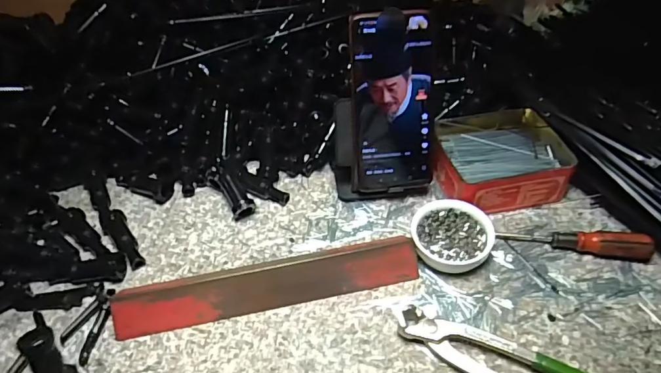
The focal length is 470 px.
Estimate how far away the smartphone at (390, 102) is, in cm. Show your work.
Opposite edges: (390, 8), (394, 191)
Physical size across the line of sight ≈ 17.3 cm
Apparent size = √((394 - 390)² + (191 - 8)²) = 183 px
Depth = focal length · physical size / apparent size = 470 · 17.3 / 183 = 44.4 cm
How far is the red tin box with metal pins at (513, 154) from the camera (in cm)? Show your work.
Opposite edges: (431, 160), (577, 160)
Physical size across the line of sight ≈ 15.3 cm
Apparent size = 577 - 431 = 146 px
Depth = focal length · physical size / apparent size = 470 · 15.3 / 146 = 49.3 cm
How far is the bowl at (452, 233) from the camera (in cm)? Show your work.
Opposite edges: (410, 235), (495, 235)
Physical size across the line of sight ≈ 7.8 cm
Apparent size = 495 - 410 = 85 px
Depth = focal length · physical size / apparent size = 470 · 7.8 / 85 = 43.1 cm
